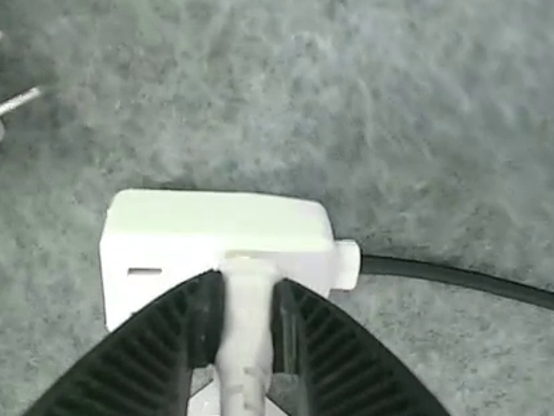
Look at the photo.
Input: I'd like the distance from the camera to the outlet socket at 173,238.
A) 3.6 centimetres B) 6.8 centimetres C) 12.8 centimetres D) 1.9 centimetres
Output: C) 12.8 centimetres
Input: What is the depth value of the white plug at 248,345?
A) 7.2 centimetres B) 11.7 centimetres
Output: B) 11.7 centimetres
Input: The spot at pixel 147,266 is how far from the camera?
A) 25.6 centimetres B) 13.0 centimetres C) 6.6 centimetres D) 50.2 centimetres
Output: B) 13.0 centimetres
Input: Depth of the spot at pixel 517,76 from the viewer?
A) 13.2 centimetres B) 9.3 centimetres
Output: A) 13.2 centimetres
